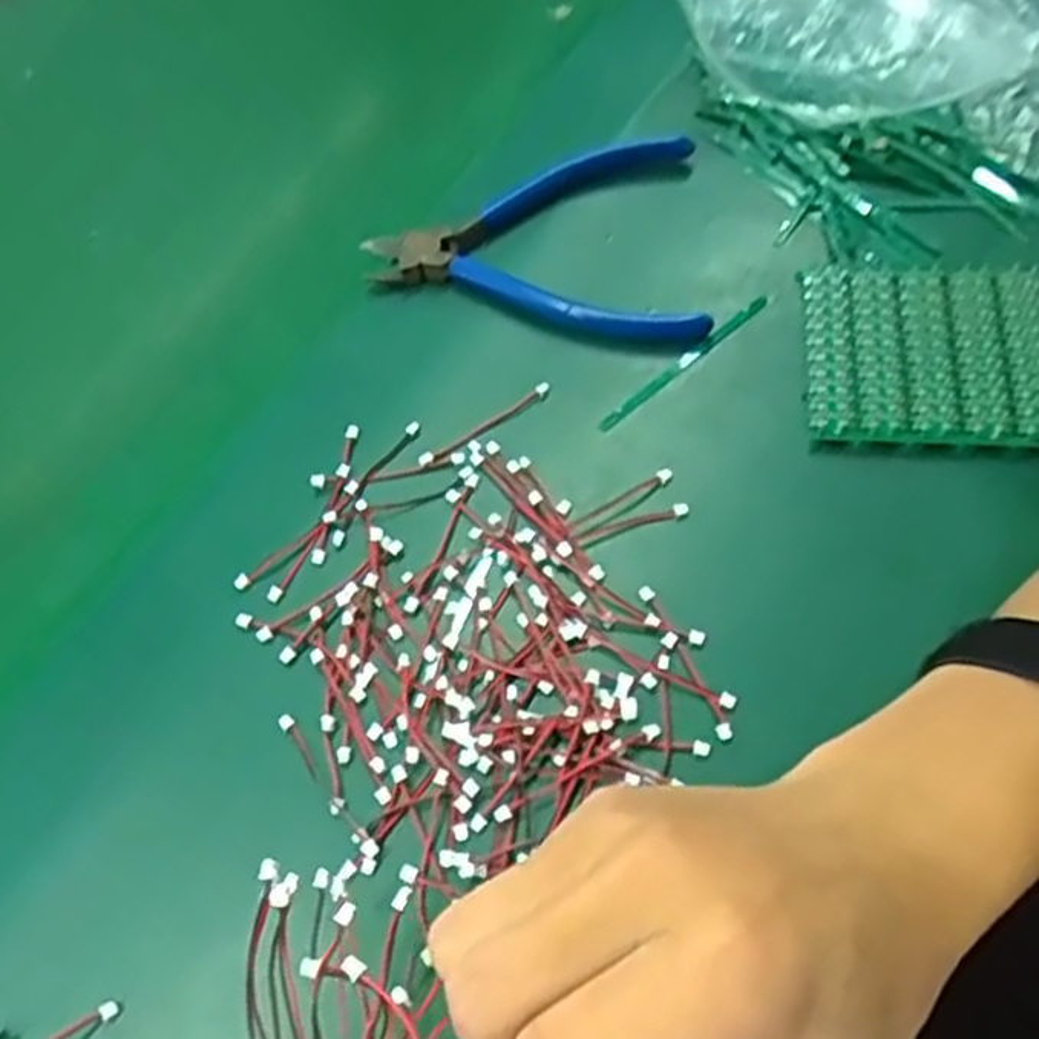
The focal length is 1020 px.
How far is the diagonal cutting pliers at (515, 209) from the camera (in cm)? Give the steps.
Edge pixels: (362, 244), (711, 331)
Actual size parallel to the image plane: about 15.1 cm
Apparent size = sqrt((711 - 362)^2 + (331 - 244)^2) = 360 px
Depth = focal length * actual size / apparent size = 1020 * 15.1 / 360 = 42.8 cm
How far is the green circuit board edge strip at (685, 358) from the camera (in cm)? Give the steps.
Edge pixels: (599, 429), (767, 297)
Actual size parallel to the image plane: about 8.3 cm
Apparent size = sqrt((767 - 599)^2 + (429 - 297)^2) = 214 px
Depth = focal length * actual size / apparent size = 1020 * 8.3 / 214 = 39.6 cm
